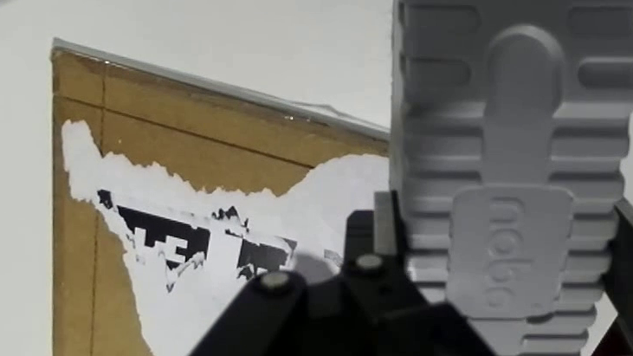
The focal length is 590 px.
Operator: Roughly how far is the spot at (456, 164) from the grey eraser located at (517, 132) in the actual scene?
A: 28 millimeters
B: 16 millimeters
Robot: B
Operator: Which is more close to camera, the grey eraser located at (517, 132) or the spot at (95, 310)?
A: the spot at (95, 310)
B: the grey eraser located at (517, 132)
Robot: B
Operator: Say how far the spot at (95, 310) is from the spot at (174, 105).
A: 319 millimeters
B: 619 millimeters
C: 164 millimeters
D: 84 millimeters
Robot: C
